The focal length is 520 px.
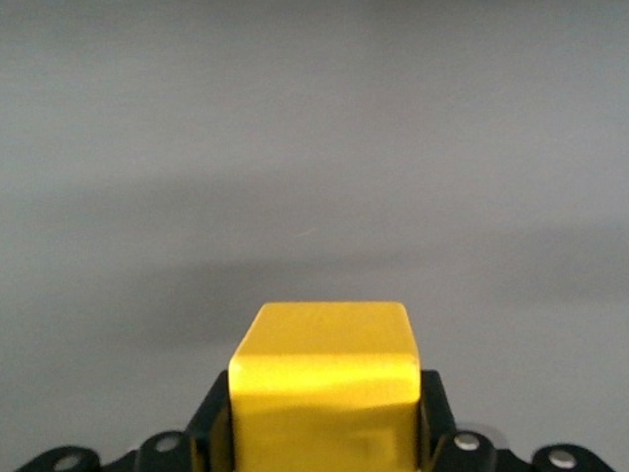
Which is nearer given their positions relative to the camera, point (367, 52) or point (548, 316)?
point (367, 52)

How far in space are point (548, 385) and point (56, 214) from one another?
35.7 cm

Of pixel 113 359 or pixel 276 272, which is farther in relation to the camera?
pixel 113 359

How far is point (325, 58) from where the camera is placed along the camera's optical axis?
1.001 feet

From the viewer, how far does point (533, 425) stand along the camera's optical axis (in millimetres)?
371

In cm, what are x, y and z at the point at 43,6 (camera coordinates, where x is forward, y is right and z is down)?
(31.1, -15.9, -13.6)

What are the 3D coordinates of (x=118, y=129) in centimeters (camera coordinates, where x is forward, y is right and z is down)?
(33.0, -12.2, -6.7)

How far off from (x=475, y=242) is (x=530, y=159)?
63mm

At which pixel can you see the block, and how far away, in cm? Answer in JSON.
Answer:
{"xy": [320, 412], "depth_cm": 13.8}

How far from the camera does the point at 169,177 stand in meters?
0.336

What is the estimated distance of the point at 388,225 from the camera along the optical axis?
333 millimetres

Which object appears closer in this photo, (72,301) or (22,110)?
(22,110)

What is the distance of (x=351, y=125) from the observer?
0.316m

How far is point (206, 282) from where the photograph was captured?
1.172ft

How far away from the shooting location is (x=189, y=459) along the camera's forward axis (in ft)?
0.382

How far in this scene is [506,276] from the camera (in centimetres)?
33.7

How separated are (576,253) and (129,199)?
0.964 feet
